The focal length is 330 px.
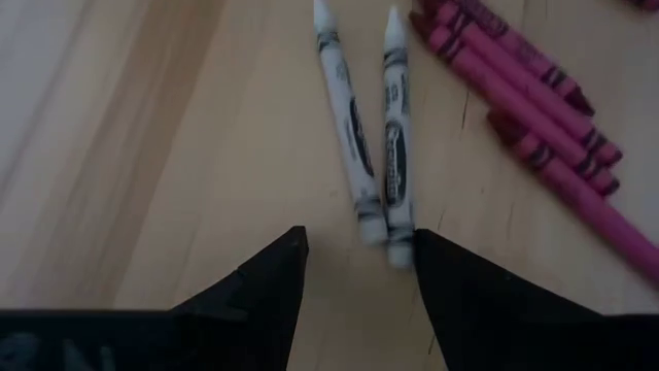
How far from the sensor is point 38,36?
0.113 meters

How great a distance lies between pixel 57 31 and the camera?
0.373ft

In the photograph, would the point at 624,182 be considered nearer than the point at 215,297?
No

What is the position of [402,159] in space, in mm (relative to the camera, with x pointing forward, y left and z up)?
(104, -22, 9)

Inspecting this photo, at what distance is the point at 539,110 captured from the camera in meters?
0.109

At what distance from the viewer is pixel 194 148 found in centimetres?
10.8

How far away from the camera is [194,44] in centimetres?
11.3

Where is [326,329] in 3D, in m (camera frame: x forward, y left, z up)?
(0.100, 0.002, -0.042)

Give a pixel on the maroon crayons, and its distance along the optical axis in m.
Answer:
(535, 113), 0.108 m

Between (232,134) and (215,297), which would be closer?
(215,297)

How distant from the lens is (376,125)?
0.110 meters

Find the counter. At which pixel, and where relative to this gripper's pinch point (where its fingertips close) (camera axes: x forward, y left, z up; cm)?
(154, 134), offset (-0.1, 6.8, 3.7)

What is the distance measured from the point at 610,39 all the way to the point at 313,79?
105 millimetres

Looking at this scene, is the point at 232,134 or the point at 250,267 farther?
the point at 232,134

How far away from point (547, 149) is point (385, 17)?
0.070 metres

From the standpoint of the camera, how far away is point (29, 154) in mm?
107

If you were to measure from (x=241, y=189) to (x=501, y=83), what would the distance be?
0.092 meters

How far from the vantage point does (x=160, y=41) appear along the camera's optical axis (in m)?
0.113

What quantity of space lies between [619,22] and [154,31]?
0.163 metres
